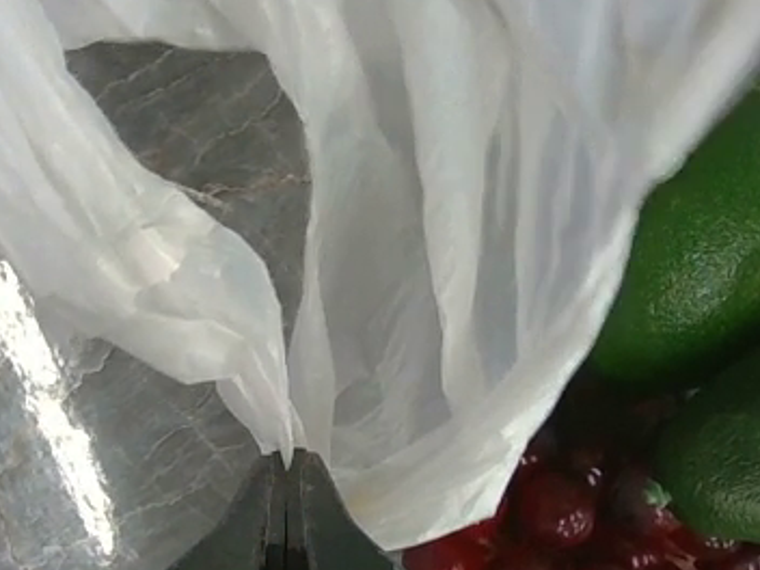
Q: lateral offset of the plastic bag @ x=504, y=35 from the end effector's fingertips.
A) 4.2 cm right B) 4.2 cm left

A

How far past the fingertips, in the pointing direction, is the plastic bag?
A) 7.5 cm B) 3.9 cm C) 2.0 cm D) 1.1 cm

A

